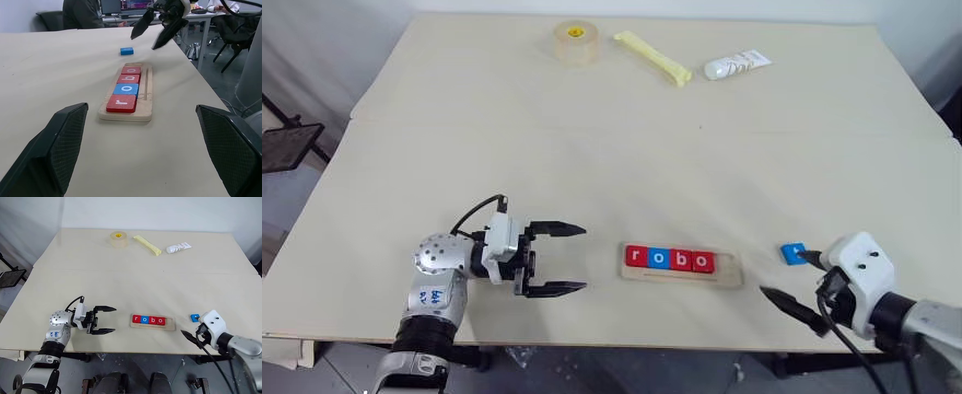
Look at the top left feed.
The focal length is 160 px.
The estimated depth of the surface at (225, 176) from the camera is 7.2 cm.
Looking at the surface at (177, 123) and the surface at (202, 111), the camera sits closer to the surface at (202, 111).
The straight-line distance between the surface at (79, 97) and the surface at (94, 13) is 86.6 cm.
